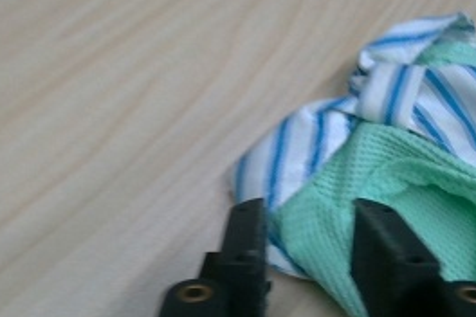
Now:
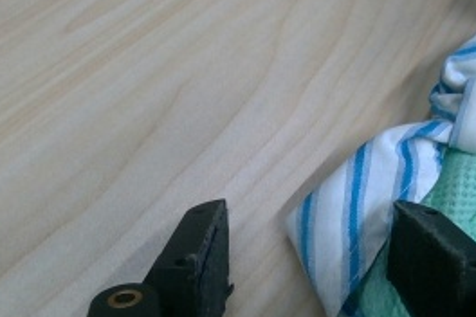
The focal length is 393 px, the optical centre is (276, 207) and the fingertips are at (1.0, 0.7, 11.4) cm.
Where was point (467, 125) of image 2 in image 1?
[368, 99]
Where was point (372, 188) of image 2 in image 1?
[292, 147]
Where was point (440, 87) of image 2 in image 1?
[358, 71]
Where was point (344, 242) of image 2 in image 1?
[266, 186]
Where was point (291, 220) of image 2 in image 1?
[231, 175]
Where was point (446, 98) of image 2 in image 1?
[358, 79]
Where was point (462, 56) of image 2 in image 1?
[375, 47]
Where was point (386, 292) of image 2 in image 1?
[300, 225]
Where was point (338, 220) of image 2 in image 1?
[263, 171]
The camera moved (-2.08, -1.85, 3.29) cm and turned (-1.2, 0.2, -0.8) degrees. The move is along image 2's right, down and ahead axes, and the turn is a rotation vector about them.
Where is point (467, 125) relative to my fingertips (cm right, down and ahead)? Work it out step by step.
Same point in image 1: (368, 99)
Lens distortion: small
Corrected for the turn = (368, 99) rotated by (1.2, -0.2, 0.8) degrees = (369, 91)
Parallax in x = 369 - 467 = -98 px
Pixels from centre = 369 - 276 = 93 px
Depth = (focal length * move right - pixels from centre * move ahead) / parallax = (393 * (-2.08) - 93 * 3.29) / (-98) = (-817.44 - 305.97) / (-98) = -1123.41 / (-98) = 11.5 cm
Right of the camera = (x - centre x) * depth / focal length = (467 - 276) * 11.5 / 393 = 5.6 cm
Down from the camera = (y - centre y) * depth / focal length = (125 - 207) * 11.5 / 393 = -2.4 cm
Offset = (right, down, depth) - fingertips = (5.6, -2.4, 11.5) - (1.0, 0.7, 11.4) = (4.6, -3.1, 0.1) cm
Between the fingers? no
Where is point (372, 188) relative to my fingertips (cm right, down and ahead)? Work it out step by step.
Same point in image 1: (292, 147)
Lens distortion: small
Corrected for the turn = (292, 147) rotated by (1.2, -0.2, 0.8) degrees = (292, 139)
Parallax in x = 292 - 372 = -80 px
Pixels from centre = 292 - 276 = 16 px
Depth = (focal length * move right - pixels from centre * move ahead) / parallax = (393 * (-2.08) - 16 * 3.29) / (-80) = (-817.44 - 52.64) / (-80) = -870.08 / (-80) = 10.9 cm
Right of the camera = (x - centre x) * depth / focal length = (372 - 276) * 10.9 / 393 = 2.7 cm
Down from the camera = (y - centre y) * depth / focal length = (188 - 207) * 10.9 / 393 = -0.5 cm
Offset = (right, down, depth) - fingertips = (2.7, -0.5, 10.9) - (1.0, 0.7, 11.4) = (1.7, -1.2, -0.5) cm
Between the fingers? maybe
